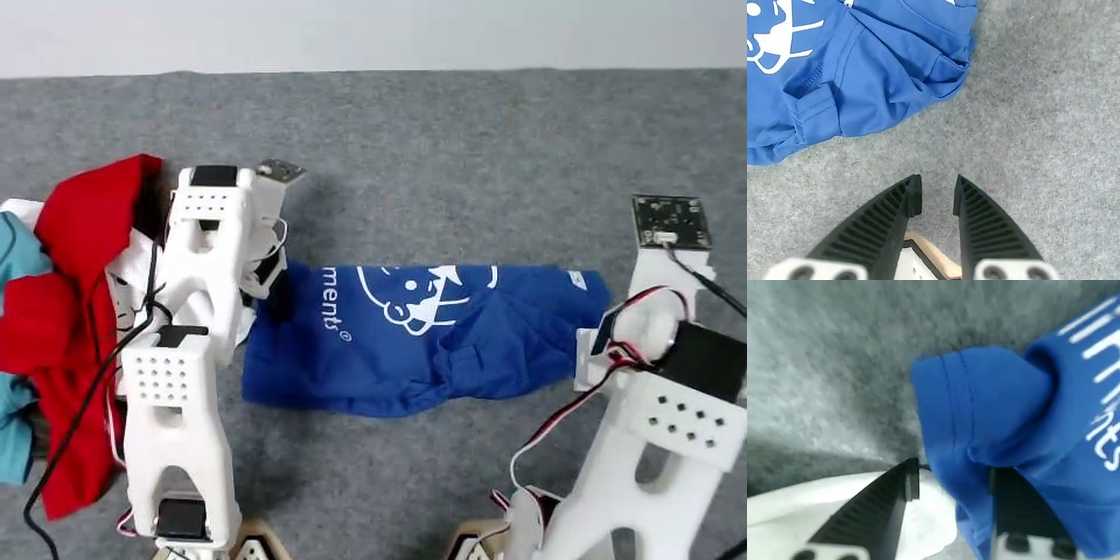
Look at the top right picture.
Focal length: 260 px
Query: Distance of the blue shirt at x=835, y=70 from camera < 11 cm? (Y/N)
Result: N
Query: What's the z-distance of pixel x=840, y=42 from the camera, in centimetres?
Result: about 22.1 cm
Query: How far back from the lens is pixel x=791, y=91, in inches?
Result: about 8.8 in
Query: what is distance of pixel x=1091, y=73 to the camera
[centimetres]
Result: about 25.1 cm
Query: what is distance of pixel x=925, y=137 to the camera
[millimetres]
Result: about 250 mm
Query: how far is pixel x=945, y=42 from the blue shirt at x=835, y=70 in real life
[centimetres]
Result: about 9.6 cm
